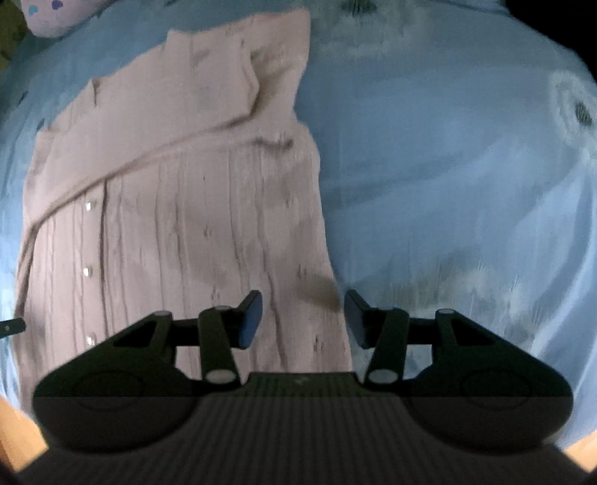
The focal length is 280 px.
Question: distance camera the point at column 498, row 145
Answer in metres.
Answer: Roughly 0.178 metres.

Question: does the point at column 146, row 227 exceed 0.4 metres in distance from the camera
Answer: No.

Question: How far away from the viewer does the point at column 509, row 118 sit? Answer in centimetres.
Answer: The point at column 509, row 118 sits about 18.1 centimetres away.

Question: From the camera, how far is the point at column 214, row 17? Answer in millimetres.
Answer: Roughly 290 millimetres from the viewpoint.

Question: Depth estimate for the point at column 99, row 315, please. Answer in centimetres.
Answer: The camera is 19.8 centimetres from the point at column 99, row 315.

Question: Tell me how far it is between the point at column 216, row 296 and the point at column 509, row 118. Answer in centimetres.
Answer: 28.6 centimetres

